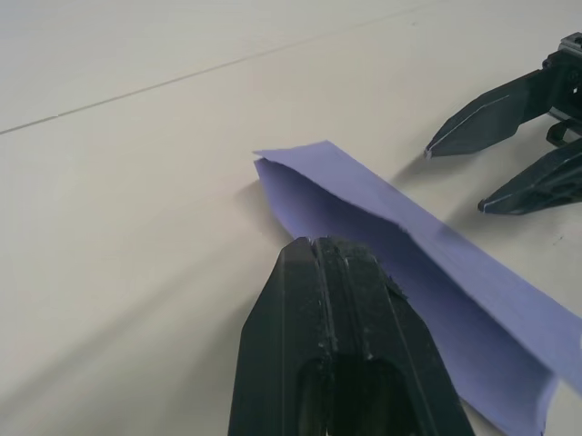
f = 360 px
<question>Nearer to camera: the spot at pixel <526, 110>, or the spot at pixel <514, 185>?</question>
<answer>spot at pixel <514, 185></answer>
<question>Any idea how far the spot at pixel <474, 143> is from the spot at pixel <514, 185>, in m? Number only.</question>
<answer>0.045</answer>
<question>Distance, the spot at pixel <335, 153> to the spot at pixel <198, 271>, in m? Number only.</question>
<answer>0.095</answer>
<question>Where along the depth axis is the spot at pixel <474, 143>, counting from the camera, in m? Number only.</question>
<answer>0.187</answer>
